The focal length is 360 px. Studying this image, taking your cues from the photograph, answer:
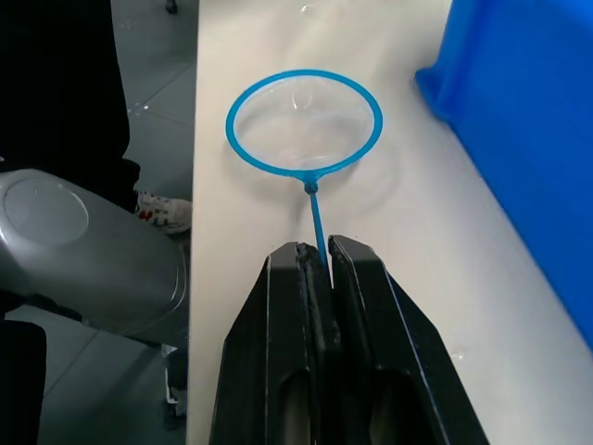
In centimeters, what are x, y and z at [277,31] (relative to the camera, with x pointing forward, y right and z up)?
(27.5, -1.5, 14.3)

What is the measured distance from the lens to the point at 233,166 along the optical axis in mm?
185

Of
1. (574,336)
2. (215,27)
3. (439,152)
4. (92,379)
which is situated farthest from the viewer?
(92,379)

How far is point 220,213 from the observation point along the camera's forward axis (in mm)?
169

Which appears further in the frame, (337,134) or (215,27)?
(215,27)

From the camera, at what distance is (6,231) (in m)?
0.244

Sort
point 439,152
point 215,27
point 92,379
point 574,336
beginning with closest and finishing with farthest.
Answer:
point 574,336
point 439,152
point 215,27
point 92,379

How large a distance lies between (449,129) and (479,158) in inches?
1.02

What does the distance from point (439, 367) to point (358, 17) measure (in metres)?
0.291

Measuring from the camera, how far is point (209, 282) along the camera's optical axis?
150 mm

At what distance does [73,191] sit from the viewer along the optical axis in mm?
294

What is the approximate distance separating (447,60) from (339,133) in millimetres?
65

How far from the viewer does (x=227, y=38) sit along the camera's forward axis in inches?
10.75

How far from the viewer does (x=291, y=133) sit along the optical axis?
7.65 inches

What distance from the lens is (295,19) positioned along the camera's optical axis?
11.27 inches

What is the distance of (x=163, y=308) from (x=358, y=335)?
1.053 ft

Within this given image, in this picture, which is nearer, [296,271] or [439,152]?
[296,271]

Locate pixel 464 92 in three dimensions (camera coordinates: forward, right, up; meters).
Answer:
(0.182, 0.084, 0.064)

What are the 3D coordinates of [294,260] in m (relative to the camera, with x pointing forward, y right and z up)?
(0.077, -0.001, -0.009)

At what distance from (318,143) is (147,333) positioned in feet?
0.941

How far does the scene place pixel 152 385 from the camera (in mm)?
791

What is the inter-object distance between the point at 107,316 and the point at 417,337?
32.4cm

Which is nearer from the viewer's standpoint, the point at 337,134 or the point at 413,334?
the point at 413,334
